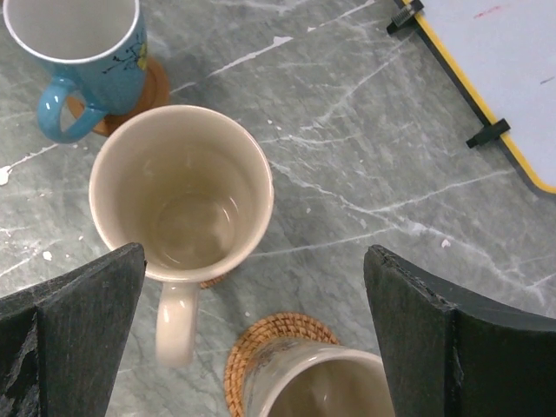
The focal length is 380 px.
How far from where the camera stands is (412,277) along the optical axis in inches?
4.14

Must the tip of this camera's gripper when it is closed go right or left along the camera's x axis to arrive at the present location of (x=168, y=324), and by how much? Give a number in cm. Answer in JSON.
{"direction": "left", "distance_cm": 4.5}

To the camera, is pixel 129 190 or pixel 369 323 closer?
pixel 129 190

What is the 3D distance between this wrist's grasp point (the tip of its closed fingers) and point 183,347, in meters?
0.08

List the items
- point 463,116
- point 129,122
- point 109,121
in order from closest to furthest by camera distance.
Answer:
point 129,122
point 109,121
point 463,116

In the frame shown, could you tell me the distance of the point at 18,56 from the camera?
33.2 centimetres

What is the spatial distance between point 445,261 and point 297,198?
0.16 meters

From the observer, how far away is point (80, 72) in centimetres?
23.7

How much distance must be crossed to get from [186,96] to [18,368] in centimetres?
31.3

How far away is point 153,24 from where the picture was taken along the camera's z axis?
36.3cm

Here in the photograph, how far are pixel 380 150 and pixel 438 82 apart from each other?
4.37 inches

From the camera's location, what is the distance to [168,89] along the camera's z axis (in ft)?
1.14

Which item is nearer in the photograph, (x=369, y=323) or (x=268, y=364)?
(x=268, y=364)

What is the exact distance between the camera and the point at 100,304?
111 mm

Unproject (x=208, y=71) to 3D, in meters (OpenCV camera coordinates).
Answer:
(-0.067, -0.133, 0.364)

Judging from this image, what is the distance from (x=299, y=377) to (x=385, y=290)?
21.5 centimetres

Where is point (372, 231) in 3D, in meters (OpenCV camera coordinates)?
(0.089, 0.022, 0.361)

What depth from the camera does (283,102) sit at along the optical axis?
0.37 meters

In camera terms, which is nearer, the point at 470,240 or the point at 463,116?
the point at 470,240

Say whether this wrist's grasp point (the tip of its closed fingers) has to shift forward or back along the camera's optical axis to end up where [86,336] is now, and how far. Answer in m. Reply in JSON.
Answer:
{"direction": "back", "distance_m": 0.046}

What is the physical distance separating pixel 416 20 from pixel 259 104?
0.21m

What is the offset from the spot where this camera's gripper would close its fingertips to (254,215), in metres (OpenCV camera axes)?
(-0.004, -0.014, 0.067)

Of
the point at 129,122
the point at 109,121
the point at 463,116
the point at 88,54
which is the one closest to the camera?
the point at 129,122

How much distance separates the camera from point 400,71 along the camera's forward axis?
406 mm

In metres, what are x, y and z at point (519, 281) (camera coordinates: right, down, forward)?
(0.240, 0.073, 0.379)

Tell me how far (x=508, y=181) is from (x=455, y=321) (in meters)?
0.39

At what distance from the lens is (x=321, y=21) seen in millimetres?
400
